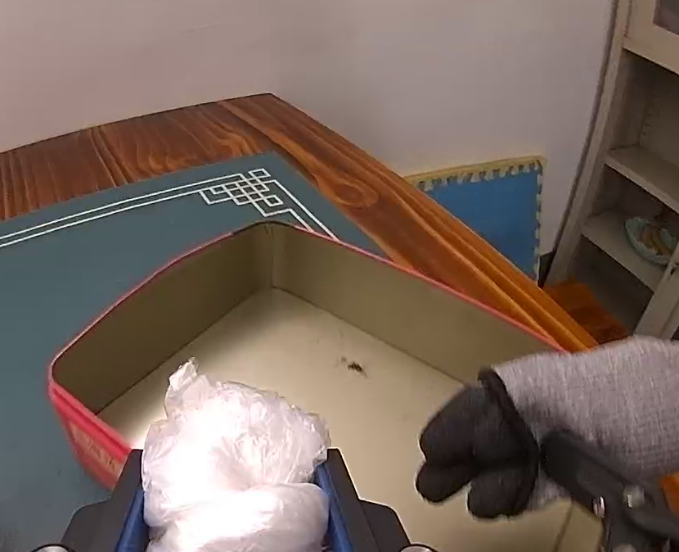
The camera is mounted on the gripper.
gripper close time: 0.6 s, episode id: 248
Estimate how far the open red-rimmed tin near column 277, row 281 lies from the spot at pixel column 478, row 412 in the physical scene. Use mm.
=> 197 millimeters.
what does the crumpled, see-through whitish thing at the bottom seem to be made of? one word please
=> plastic
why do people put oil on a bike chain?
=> oil cuts down friction and helps keep the chain from rusting.
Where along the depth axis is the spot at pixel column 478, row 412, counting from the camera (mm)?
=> 169 millimeters.
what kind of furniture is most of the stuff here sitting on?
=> a wooden table with a dark green top
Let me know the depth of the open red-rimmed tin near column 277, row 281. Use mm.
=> 338 millimeters.
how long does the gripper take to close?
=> 0.6 s
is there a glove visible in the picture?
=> yes, there's a grey and black glove on the right.
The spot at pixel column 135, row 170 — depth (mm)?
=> 486 millimeters.
